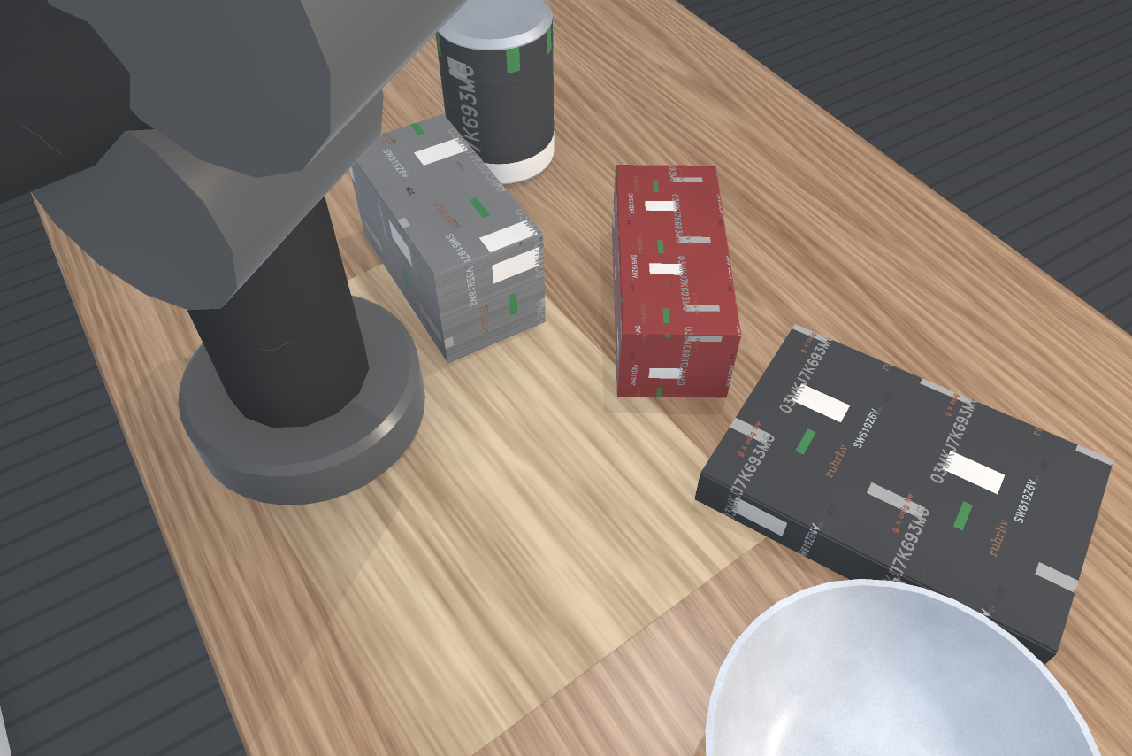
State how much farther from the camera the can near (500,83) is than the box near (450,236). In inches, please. 2.9 inches
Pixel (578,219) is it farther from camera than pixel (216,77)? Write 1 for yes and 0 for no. 1
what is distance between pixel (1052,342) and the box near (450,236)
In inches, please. 14.2 inches
